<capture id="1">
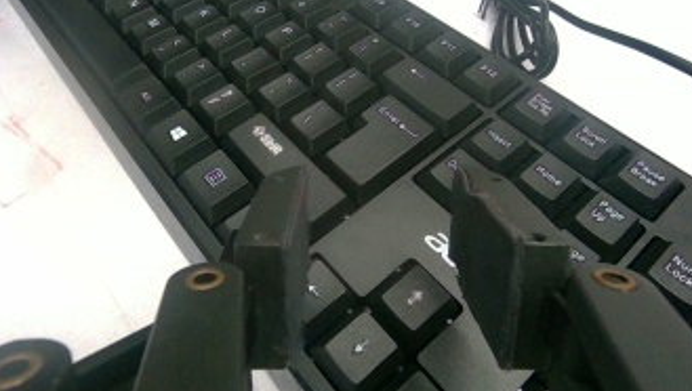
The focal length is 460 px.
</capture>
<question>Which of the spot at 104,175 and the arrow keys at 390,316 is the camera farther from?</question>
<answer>spot at 104,175</answer>
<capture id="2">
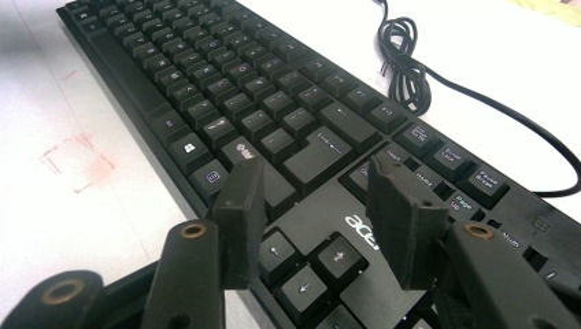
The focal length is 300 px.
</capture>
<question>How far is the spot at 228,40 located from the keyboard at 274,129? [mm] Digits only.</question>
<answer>96</answer>
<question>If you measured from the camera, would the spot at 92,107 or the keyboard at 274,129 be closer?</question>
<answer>keyboard at 274,129</answer>
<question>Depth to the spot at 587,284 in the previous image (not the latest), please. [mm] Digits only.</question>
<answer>66</answer>
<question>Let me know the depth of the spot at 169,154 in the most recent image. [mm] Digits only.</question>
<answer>160</answer>
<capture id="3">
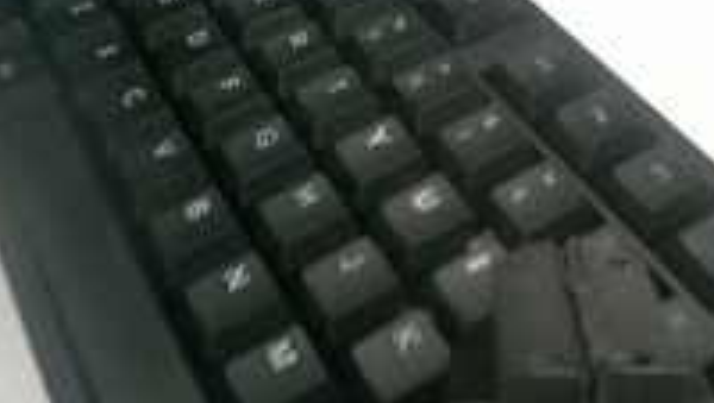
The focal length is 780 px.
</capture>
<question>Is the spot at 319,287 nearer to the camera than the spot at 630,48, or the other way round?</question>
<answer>spot at 319,287</answer>
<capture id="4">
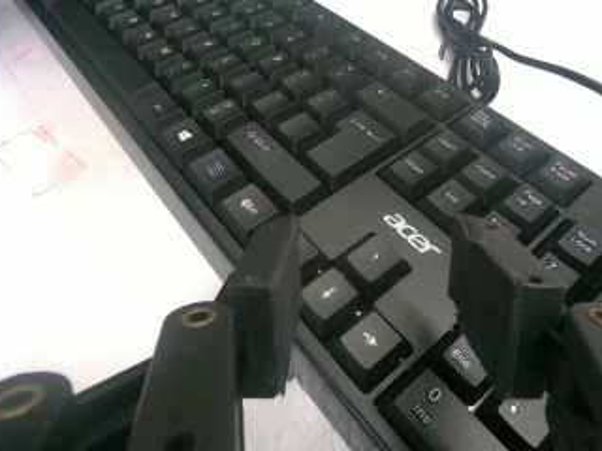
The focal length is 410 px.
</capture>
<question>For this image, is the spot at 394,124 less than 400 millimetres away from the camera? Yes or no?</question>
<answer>yes</answer>
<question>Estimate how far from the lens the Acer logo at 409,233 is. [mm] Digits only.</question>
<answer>139</answer>
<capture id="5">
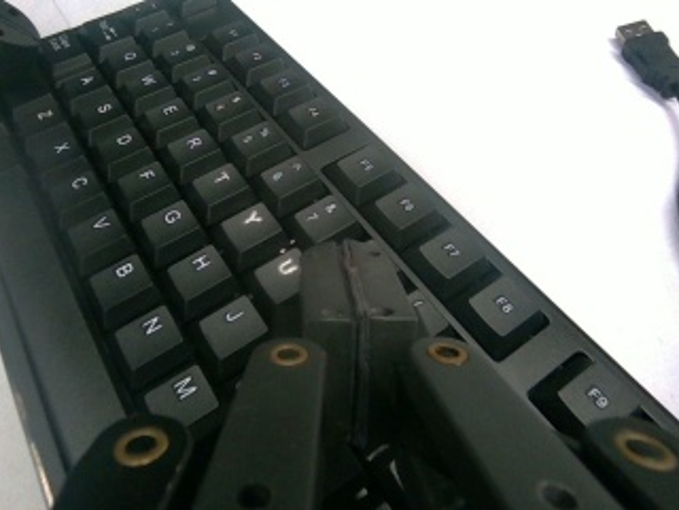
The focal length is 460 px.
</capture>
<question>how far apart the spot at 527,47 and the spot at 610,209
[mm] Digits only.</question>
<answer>92</answer>
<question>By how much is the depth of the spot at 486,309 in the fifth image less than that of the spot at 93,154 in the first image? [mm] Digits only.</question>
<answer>52</answer>
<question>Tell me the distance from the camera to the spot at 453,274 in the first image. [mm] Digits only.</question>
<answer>126</answer>
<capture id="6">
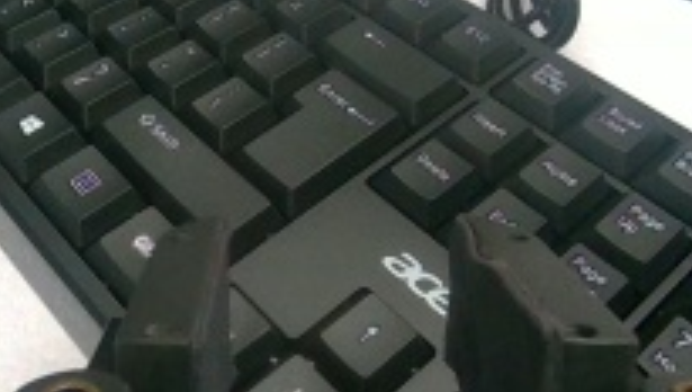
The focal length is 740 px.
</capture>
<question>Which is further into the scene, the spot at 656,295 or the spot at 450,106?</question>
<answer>spot at 450,106</answer>
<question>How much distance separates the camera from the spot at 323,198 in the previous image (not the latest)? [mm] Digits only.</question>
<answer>140</answer>
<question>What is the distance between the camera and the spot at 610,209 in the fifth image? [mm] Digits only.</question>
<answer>171</answer>
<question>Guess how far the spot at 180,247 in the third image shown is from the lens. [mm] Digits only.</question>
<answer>152</answer>
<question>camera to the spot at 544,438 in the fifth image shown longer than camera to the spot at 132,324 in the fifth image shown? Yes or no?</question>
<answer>no</answer>
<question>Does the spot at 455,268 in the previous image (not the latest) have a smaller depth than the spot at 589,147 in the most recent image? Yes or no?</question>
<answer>yes</answer>
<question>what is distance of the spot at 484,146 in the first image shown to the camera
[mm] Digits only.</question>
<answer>144</answer>
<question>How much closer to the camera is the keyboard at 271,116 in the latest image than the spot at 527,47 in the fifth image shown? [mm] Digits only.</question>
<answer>46</answer>
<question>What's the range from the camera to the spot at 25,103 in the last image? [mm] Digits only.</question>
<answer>170</answer>
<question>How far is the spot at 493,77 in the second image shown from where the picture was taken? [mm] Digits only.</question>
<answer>227</answer>
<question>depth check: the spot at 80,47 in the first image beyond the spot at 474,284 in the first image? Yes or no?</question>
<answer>yes</answer>
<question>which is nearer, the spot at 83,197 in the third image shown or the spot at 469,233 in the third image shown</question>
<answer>spot at 469,233 in the third image shown</answer>
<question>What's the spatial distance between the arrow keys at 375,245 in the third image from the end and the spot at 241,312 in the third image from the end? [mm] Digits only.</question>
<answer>71</answer>
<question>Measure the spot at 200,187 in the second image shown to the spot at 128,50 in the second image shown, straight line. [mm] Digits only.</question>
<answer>143</answer>
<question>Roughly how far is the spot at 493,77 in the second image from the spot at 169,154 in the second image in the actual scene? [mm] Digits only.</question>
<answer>240</answer>
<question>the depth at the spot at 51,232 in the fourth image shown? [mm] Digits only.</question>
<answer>170</answer>
